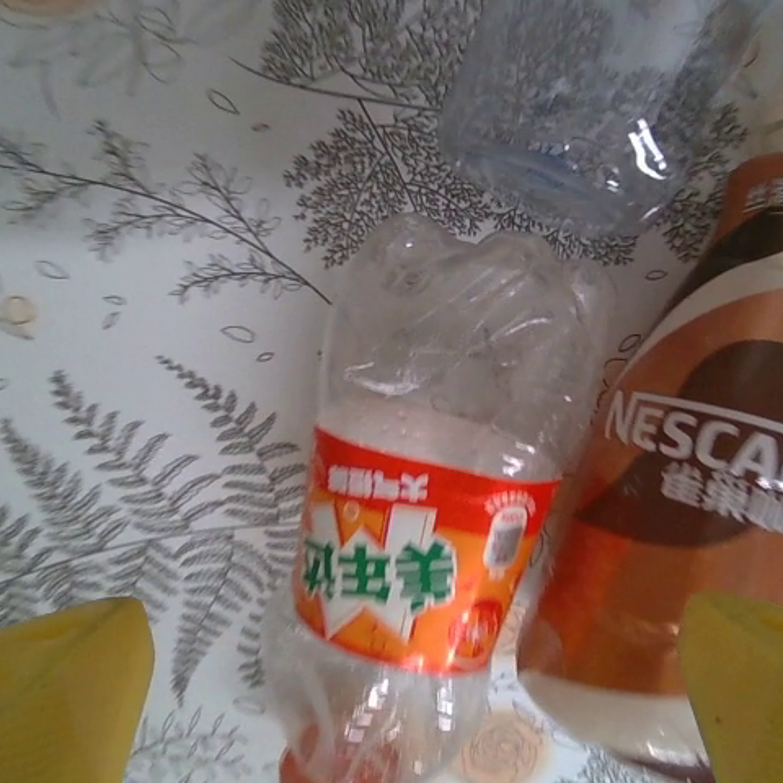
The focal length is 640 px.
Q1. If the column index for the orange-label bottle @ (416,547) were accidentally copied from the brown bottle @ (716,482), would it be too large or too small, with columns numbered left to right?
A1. too large

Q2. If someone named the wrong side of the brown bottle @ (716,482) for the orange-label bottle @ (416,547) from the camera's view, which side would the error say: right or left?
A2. right

